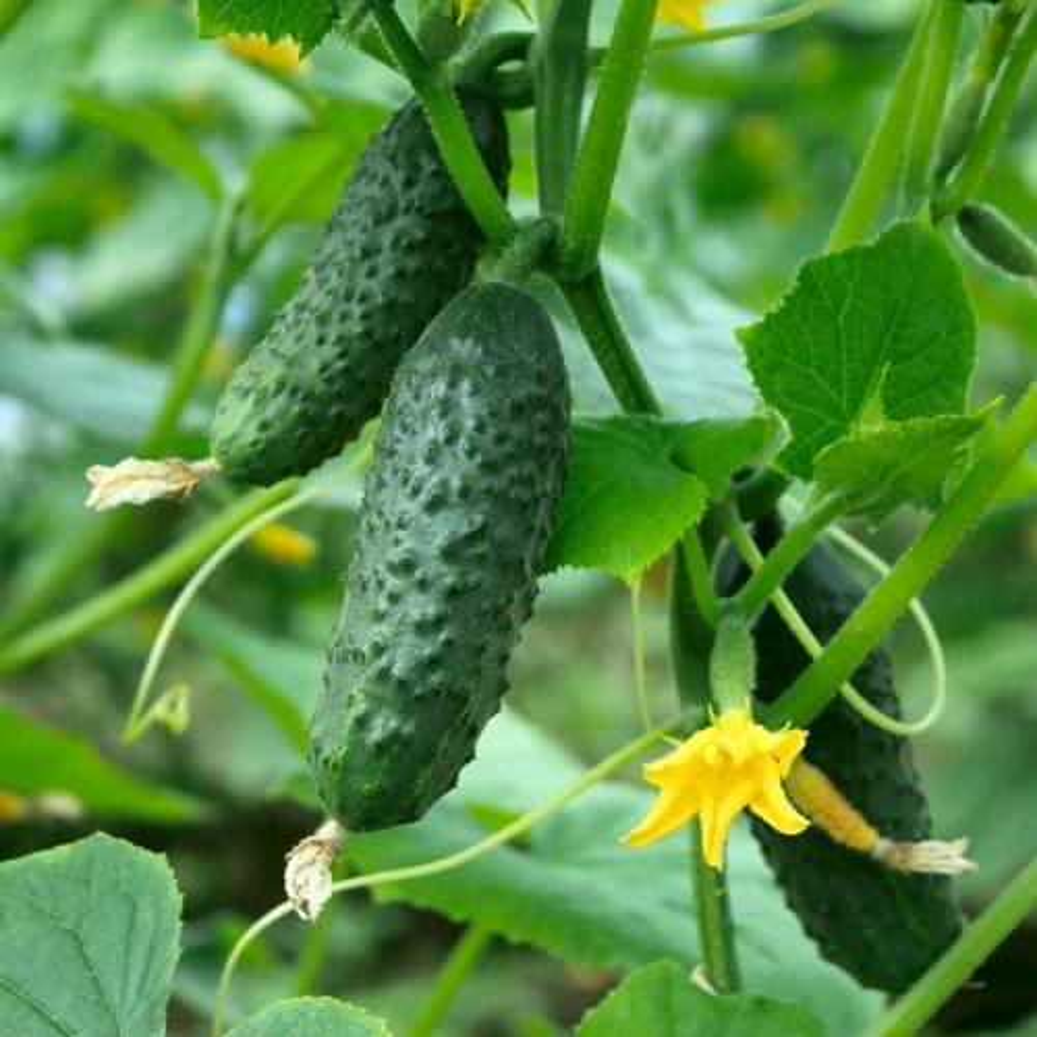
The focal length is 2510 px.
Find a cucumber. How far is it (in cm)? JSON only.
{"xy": [442, 556], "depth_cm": 45.7}
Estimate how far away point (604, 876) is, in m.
0.672
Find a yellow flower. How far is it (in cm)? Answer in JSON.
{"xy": [722, 782], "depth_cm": 45.8}
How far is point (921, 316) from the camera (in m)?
0.474
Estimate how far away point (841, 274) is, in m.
0.470
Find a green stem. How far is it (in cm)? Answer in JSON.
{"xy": [449, 127], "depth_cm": 47.7}
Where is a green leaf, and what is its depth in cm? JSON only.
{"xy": [865, 341], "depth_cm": 47.5}
